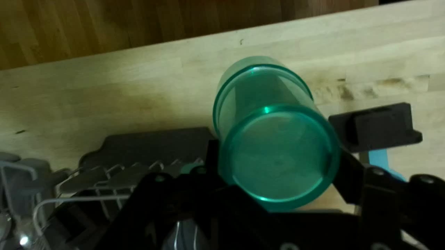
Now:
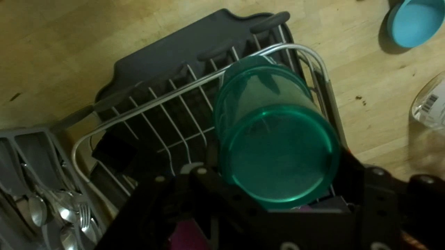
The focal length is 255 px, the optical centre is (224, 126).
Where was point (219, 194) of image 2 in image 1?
on the gripper
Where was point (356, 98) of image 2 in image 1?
hidden
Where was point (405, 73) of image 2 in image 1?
hidden
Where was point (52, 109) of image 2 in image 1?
[46, 150]
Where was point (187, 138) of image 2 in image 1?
hidden
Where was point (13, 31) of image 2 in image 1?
[38, 86]
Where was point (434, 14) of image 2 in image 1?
hidden
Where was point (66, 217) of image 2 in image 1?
[24, 243]
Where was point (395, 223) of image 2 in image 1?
on the gripper
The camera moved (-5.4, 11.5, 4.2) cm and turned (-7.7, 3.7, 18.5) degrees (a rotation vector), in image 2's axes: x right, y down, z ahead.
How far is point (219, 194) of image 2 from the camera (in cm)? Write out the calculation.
In image 1: it moves with the camera, so can't triangulate
Depth by eye ≈ 9.6 cm
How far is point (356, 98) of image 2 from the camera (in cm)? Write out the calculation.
In image 1: hidden, so can't triangulate
Depth by eye ≈ 43.0 cm
